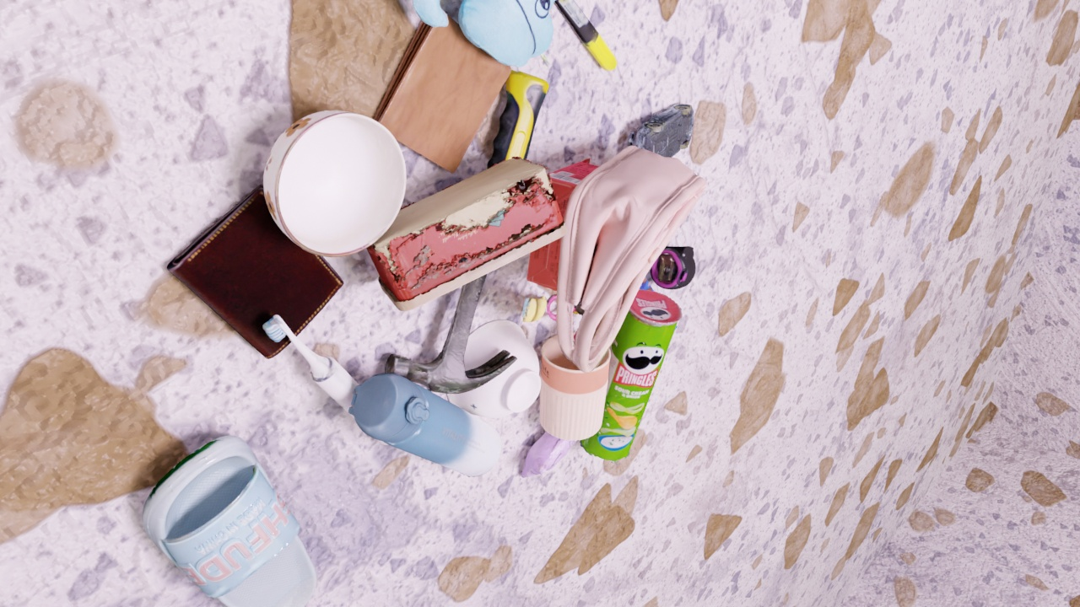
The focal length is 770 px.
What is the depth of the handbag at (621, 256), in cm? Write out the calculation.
Edge pixels: (682, 161), (566, 358)
Physical span parallel to the image plane ≈ 23.7 cm
Span in the image = √((682 - 566)² + (358 - 161)²) = 229 px
Depth = focal length · physical span / span in the image = 770 · 23.7 / 229 = 79.7 cm
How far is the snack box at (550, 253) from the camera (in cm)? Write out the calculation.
Edge pixels: (583, 160), (540, 286)
Physical span parallel to the image plane ≈ 14.2 cm
Span in the image = √((583 - 540)² + (286 - 160)²) = 133 px
Depth = focal length · physical span / span in the image = 770 · 14.2 / 133 = 82.2 cm
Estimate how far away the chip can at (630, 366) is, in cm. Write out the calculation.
Edge pixels: (660, 293), (598, 457)
Physical span parallel to the image plane ≈ 22.2 cm
Span in the image = √((660 - 598)² + (457 - 293)²) = 175 px
Depth = focal length · physical span / span in the image = 770 · 22.2 / 175 = 97.7 cm
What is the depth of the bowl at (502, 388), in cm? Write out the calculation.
Edge pixels: (493, 320), (493, 418)
Physical span parallel to the image plane ≈ 10.9 cm
Span in the image = 418 - 320 = 98 px
Depth = focal length · physical span / span in the image = 770 · 10.9 / 98 = 85.6 cm
